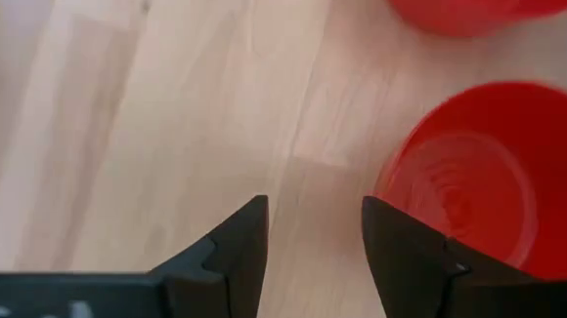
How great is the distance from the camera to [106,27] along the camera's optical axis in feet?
0.57

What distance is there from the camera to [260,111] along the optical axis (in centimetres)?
17.7

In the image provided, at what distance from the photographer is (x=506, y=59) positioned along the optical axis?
19.3 cm

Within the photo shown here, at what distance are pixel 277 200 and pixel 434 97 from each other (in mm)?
110

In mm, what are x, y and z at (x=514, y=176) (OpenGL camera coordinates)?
(134, -10, -182)

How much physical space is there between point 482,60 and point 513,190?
3.13 inches

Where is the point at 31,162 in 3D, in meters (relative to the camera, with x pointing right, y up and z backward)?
(-0.132, -0.002, -0.165)

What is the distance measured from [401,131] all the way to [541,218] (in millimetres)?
94

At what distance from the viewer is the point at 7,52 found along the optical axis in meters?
0.17

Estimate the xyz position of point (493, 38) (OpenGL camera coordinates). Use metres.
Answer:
(0.128, 0.074, -0.193)

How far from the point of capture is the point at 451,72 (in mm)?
189

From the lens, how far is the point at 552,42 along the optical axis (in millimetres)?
197

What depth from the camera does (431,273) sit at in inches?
2.55

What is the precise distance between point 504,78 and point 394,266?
0.17m

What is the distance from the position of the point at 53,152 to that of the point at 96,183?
0.03 meters

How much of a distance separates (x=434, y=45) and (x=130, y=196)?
0.19 metres

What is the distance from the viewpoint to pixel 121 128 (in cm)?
17.0

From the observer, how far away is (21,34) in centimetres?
17.1
